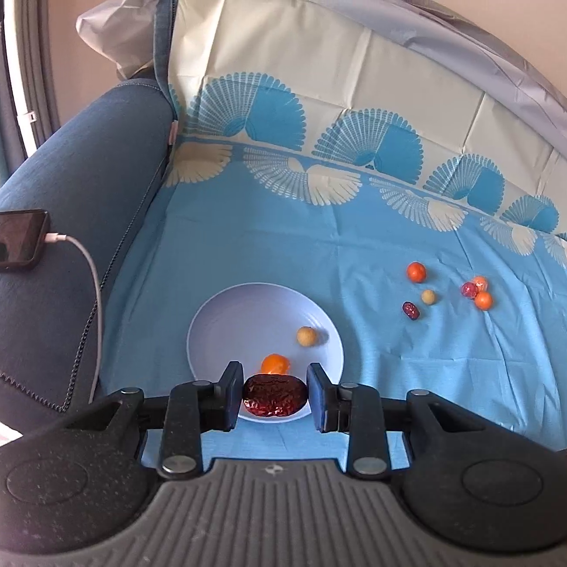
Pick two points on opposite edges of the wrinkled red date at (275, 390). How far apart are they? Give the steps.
Real size ≈ 1.9 cm
Opposite edges: (275, 374), (275, 416)
Size in the image = 416 - 374 = 42 px
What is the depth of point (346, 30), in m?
0.487
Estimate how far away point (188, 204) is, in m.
0.553
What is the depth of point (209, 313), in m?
0.408
